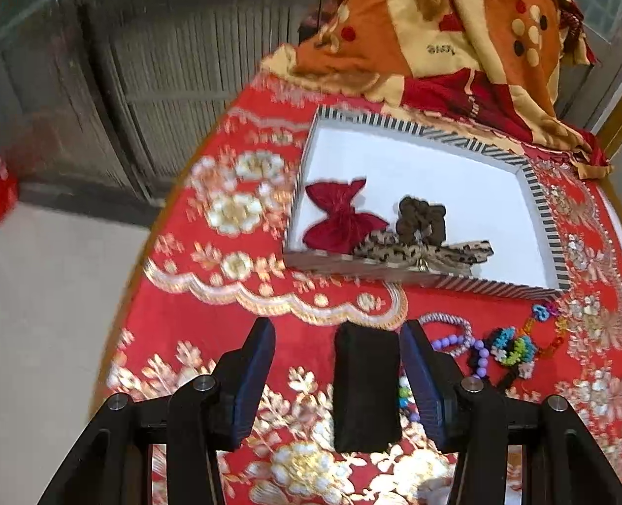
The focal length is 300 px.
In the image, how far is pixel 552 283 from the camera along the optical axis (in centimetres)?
28.7

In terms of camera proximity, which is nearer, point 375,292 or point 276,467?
point 276,467

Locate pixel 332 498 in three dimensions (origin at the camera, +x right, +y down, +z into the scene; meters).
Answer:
(0.012, 0.202, 0.189)

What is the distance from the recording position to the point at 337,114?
1.254 feet

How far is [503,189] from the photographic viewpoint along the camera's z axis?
372 mm

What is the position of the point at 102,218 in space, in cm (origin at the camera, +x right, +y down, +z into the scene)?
(-108.8, -17.4, 129.8)

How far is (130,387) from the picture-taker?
0.721 feet

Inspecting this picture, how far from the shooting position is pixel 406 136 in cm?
39.0

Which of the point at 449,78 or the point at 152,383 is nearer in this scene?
the point at 152,383

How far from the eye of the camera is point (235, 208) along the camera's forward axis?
32.9 cm

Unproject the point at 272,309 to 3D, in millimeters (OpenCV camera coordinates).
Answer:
(-35, 52, 273)

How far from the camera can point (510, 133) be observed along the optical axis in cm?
45.0

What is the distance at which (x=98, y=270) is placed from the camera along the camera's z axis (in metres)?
1.17

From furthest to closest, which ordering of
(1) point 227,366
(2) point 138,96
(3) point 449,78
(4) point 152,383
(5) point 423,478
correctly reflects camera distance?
(2) point 138,96, (3) point 449,78, (4) point 152,383, (5) point 423,478, (1) point 227,366

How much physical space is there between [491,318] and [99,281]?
4.770 feet

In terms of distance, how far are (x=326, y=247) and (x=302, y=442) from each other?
0.572 feet

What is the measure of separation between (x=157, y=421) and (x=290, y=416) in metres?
0.18

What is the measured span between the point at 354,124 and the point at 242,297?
0.899 feet

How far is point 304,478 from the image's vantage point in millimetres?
198

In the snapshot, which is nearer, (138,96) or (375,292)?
(375,292)

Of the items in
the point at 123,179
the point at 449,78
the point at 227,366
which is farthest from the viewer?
the point at 123,179

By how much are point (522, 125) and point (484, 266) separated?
1.195 feet

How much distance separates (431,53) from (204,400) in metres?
0.61
